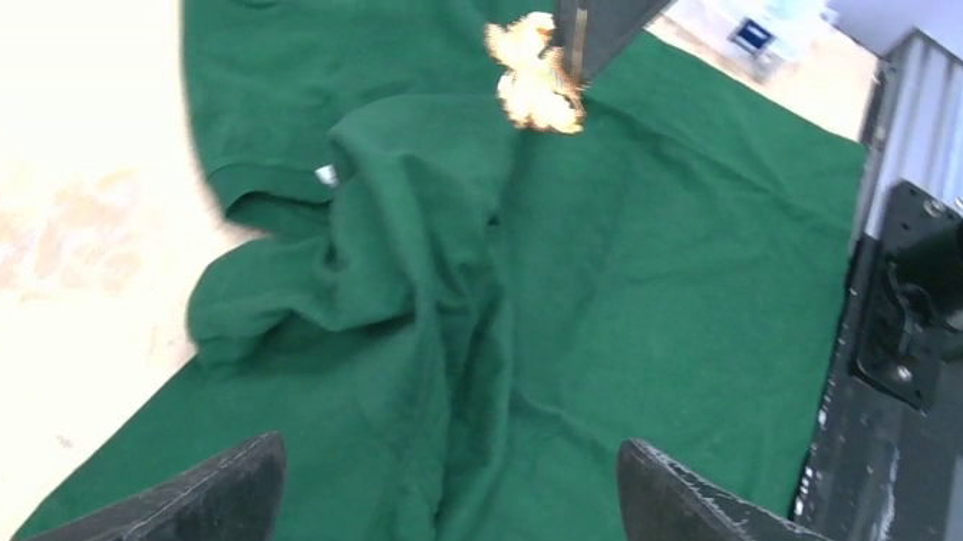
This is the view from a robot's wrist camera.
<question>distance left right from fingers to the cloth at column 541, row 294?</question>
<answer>right by 4.7 cm</answer>
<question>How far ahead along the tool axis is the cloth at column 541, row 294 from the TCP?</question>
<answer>21.2 cm</answer>
